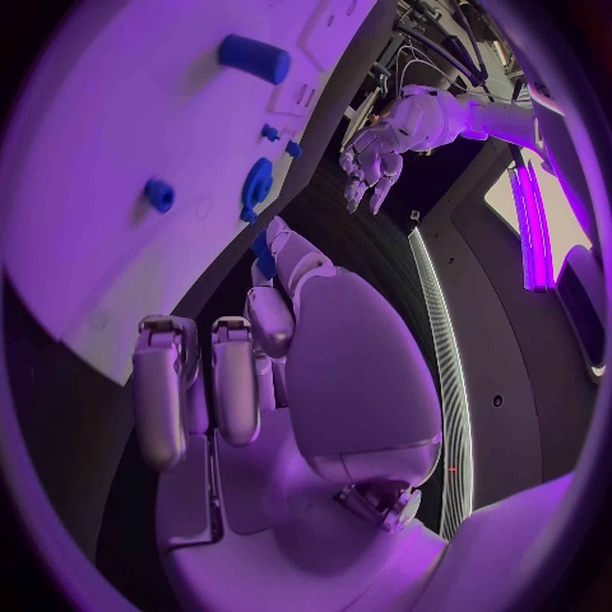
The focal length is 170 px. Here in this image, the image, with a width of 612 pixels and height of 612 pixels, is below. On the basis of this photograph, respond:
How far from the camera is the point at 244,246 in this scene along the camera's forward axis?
1.131 feet

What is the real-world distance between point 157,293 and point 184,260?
3.9 centimetres

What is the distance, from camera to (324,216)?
44.63 inches

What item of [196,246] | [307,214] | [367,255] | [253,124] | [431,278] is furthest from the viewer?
[431,278]

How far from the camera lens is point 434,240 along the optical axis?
6.766 ft

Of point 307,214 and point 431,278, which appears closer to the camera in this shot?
point 307,214

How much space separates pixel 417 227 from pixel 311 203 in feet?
8.54

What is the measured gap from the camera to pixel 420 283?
1.86 metres

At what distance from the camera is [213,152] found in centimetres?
10.6

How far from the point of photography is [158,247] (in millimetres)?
104

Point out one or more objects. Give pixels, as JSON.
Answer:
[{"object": "wrists", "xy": [429, 116]}]

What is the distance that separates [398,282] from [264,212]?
139.5 centimetres

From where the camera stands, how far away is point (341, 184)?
1.85m

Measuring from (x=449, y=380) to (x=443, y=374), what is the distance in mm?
82

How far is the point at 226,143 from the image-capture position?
0.371 feet

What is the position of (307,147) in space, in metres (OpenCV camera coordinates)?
(0.016, -0.306, 0.348)

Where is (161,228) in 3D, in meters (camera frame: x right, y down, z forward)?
(-0.104, -0.046, 0.098)

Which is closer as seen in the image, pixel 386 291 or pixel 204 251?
pixel 204 251
